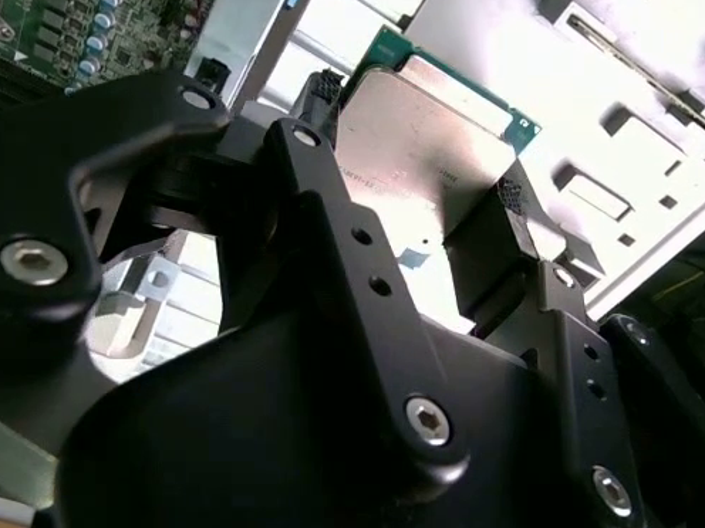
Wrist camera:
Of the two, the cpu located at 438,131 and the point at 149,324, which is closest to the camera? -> cpu located at 438,131
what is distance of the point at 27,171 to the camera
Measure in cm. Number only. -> 7.4
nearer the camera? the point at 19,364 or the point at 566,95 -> point at 19,364
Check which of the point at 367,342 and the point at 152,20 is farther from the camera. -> point at 152,20
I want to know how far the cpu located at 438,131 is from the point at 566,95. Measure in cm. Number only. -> 23.9
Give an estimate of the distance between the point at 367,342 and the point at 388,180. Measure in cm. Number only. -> 8.8
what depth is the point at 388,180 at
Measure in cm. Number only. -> 15.4
